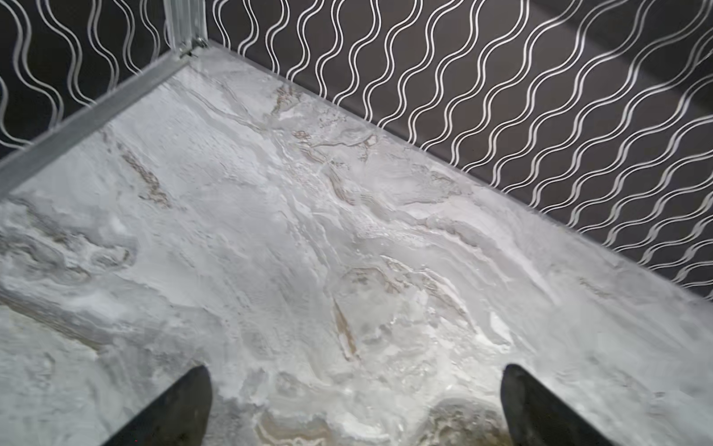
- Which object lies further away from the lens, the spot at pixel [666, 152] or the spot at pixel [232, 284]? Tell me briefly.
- It would be the spot at pixel [666, 152].
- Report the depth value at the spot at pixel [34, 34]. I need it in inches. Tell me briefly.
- I'd say 11 inches.
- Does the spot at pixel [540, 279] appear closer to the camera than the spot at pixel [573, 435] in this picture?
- No
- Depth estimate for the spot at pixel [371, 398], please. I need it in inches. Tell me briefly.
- It's about 10 inches away.
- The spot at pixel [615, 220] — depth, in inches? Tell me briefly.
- It's about 20 inches away.
